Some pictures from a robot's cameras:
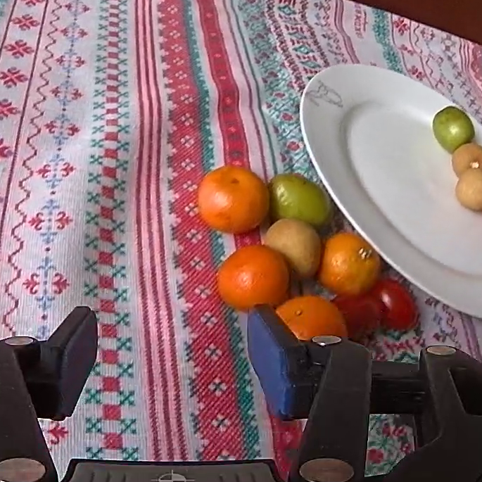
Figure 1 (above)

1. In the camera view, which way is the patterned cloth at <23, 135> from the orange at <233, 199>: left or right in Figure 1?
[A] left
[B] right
A
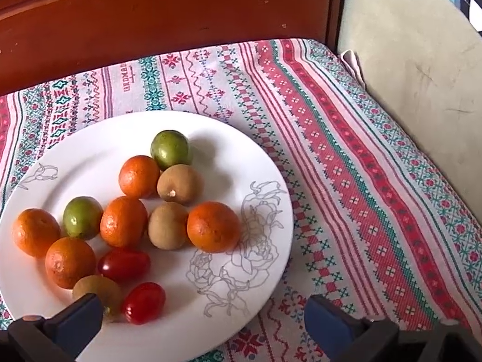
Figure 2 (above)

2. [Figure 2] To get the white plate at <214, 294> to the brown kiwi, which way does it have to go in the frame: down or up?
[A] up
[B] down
A
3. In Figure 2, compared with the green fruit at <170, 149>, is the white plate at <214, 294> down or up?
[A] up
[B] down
B
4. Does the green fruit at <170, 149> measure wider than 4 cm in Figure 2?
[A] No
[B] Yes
A
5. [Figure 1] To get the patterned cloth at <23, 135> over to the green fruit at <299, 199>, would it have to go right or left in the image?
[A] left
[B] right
B
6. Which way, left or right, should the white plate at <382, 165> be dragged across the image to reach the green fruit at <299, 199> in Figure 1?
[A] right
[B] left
B
